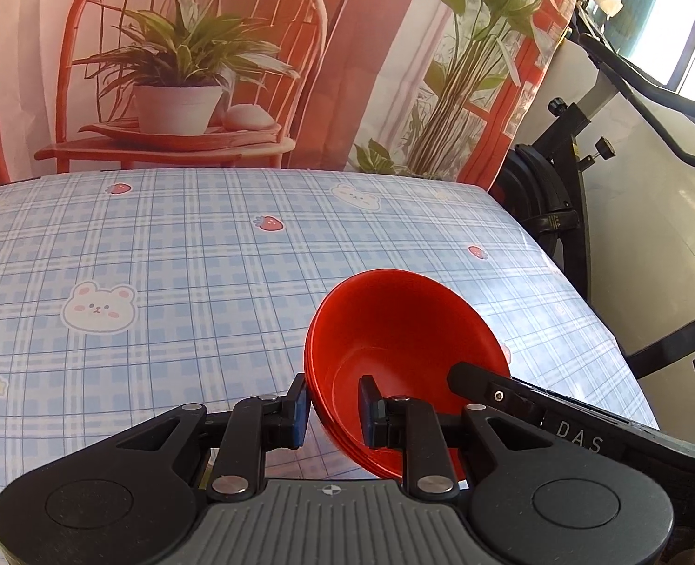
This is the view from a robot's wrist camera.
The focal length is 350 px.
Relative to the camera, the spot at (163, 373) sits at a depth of 0.205 m.
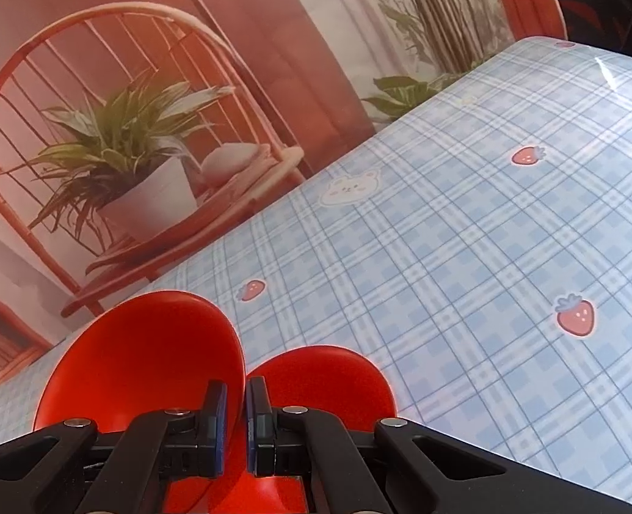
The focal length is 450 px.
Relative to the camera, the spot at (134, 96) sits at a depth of 0.543 m.
